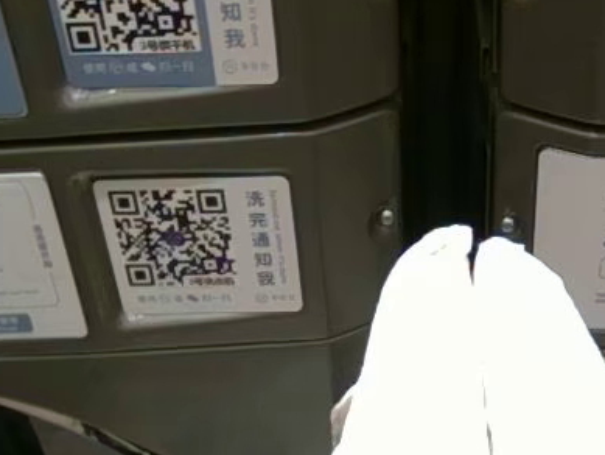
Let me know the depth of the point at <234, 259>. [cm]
56.5 centimeters
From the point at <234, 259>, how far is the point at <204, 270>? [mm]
18 millimeters
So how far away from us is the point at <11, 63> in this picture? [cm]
50.1 centimeters
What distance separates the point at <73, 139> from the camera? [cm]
52.9 centimeters
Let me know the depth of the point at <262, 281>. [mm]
572 millimeters
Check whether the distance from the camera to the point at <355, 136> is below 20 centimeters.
no
